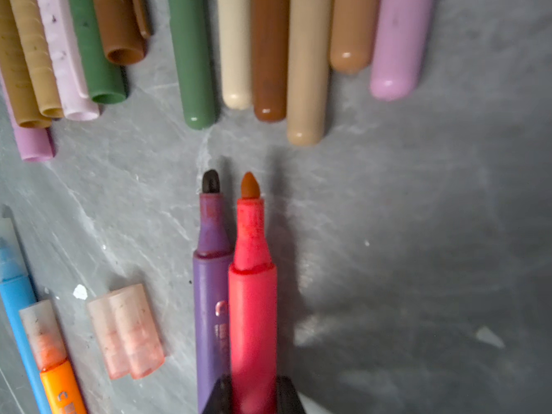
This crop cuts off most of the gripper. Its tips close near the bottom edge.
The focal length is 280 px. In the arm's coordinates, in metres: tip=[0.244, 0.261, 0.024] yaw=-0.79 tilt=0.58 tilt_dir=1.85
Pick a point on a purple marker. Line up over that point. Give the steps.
Purple marker: pixel (210, 319)
Where the gripper would land: (247, 390)
Gap right in the image ≈ -0.014 m
Gap up in the image ≈ 0.021 m
Image right, in the arm's axes = (cos(yaw), sin(yaw)) = (cos(-0.79), sin(-0.79)) = (0.704, -0.710)
Image up, in the arm's axes = (-sin(yaw), cos(yaw)) = (0.710, 0.704)
Move = gap right × image right + gap up × image up = -0.014 × (0.704, -0.710) + 0.021 × (0.710, 0.704) = (0.005, 0.025) m
New position = tip + move = (0.244, 0.261) + (0.005, 0.025) = (0.249, 0.286) m
Distance to move = √(0.005² + 0.025²) = 0.025 m
Lined up to begin with (within 0.02 m)? 0.025 ≥ 0.02, so no
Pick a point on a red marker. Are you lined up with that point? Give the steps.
Red marker: pixel (251, 302)
Where the gripper would land: (247, 390)
Gap right in the image ≈ 0.004 m
Gap up in the image ≈ 0.033 m
Image right, in the arm's axes = (cos(yaw), sin(yaw)) = (cos(-0.79), sin(-0.79)) = (0.704, -0.710)
Image up, in the arm's axes = (-sin(yaw), cos(yaw)) = (0.710, 0.704)
Move = gap right × image right + gap up × image up = 0.004 × (0.704, -0.710) + 0.033 × (0.710, 0.704) = (0.026, 0.020) m
New position = tip + move = (0.244, 0.261) + (0.026, 0.020) = (0.270, 0.281) m
Distance to move = √(0.026² + 0.020²) = 0.033 m
Lined up (within 0.02 m)? 0.033 ≥ 0.02, so no
